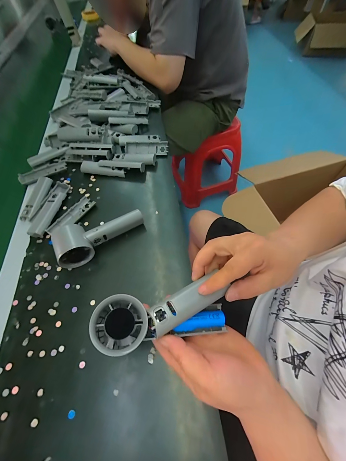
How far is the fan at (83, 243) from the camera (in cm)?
35.0
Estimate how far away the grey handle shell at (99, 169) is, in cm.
45.6
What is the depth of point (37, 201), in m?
0.413
